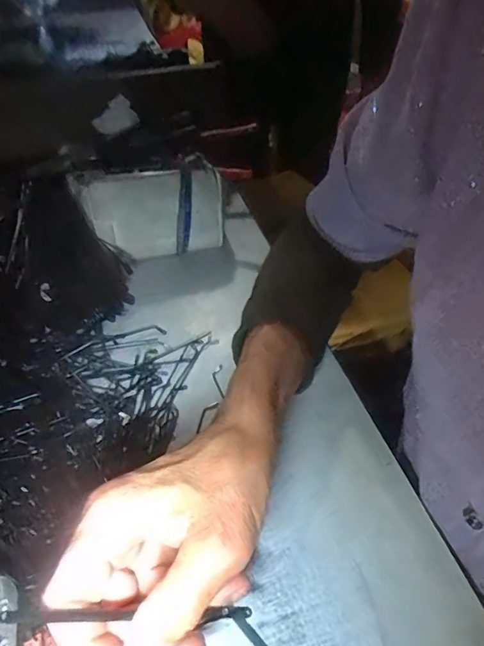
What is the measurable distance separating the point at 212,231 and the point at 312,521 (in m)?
0.28

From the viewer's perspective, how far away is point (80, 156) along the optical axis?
1.603 ft

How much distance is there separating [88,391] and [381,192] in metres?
0.23

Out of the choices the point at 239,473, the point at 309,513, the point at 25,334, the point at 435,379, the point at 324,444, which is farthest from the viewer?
the point at 25,334

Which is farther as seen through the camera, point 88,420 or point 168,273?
point 168,273

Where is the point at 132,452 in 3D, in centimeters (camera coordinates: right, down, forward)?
(-7.0, 8.2, 31.3)

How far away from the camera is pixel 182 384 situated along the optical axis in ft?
1.16

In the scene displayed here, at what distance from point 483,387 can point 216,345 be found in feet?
0.70

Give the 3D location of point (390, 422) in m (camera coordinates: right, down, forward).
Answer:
(0.214, 0.144, 0.707)

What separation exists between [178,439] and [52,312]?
14.7 centimetres

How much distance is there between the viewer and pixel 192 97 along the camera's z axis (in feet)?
1.75

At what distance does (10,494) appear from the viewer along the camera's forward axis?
10.89 inches

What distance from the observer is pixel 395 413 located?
0.71m

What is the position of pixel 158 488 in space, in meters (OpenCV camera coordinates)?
(-0.035, 0.070, 0.207)

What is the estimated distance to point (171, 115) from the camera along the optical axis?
0.52m

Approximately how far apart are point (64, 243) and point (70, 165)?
0.11 meters

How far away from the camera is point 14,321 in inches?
14.48

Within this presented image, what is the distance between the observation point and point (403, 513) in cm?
28.1

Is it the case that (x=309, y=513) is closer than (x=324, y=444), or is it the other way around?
(x=309, y=513)

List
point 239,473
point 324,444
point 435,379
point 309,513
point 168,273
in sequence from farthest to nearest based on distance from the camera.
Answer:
point 168,273 → point 324,444 → point 309,513 → point 435,379 → point 239,473

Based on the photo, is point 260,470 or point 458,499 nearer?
point 260,470

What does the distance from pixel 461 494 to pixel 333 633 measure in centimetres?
9.5

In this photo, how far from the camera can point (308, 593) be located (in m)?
0.25
